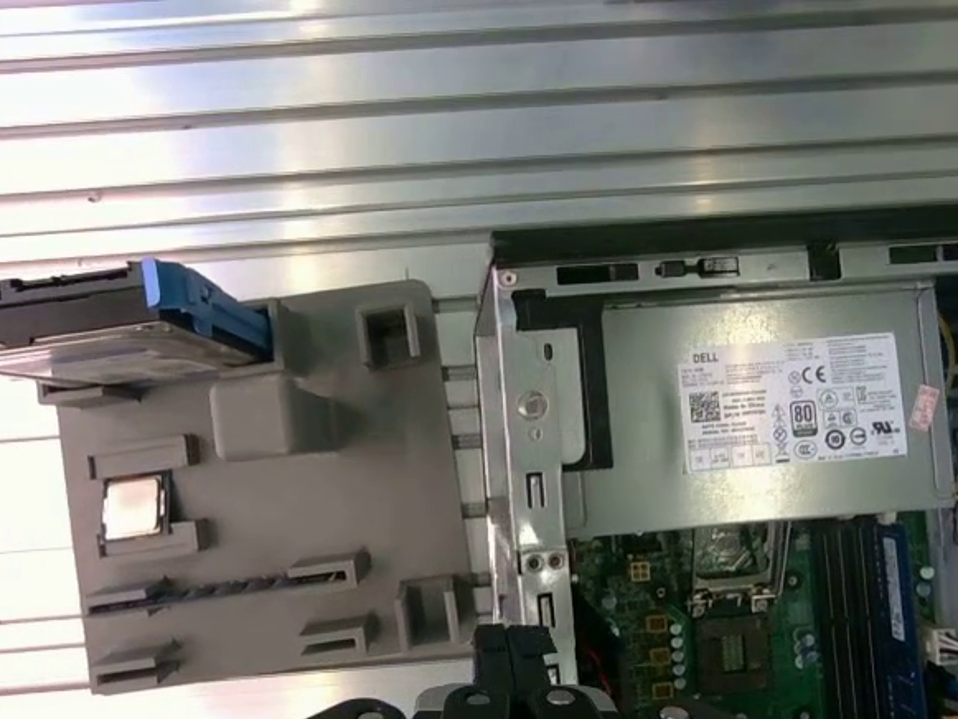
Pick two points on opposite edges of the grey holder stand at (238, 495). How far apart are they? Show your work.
Actual span ~ 21.7 cm
Opposite edges: (71, 520), (454, 465)
Span in the image = sqrt((454 - 71)**2 + (520 - 465)**2) = 387 px
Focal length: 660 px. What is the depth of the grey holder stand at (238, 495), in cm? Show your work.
Depth = focal length * actual span / span in the image = 660 * 21.7 / 387 = 37.0 cm
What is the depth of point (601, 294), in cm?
21.3
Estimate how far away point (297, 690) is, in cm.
36.9
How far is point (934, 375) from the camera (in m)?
0.22
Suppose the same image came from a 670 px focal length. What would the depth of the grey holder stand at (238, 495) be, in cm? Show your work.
Depth = focal length * actual span / span in the image = 670 * 21.7 / 387 = 37.6 cm
